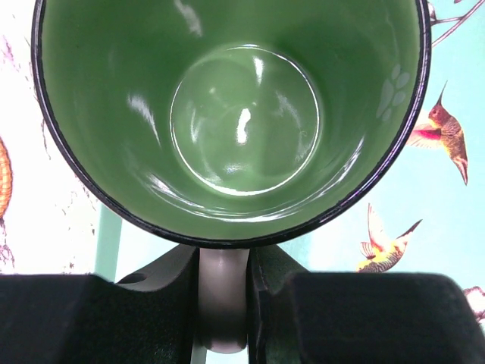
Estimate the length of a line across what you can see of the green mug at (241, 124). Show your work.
Actual span ≈ 9.3 cm
Endpoints: (47, 124), (413, 124)
Span in the image = 413 - 47 = 366 px
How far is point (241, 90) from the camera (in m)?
0.153
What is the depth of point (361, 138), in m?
0.099
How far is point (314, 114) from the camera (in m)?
0.147
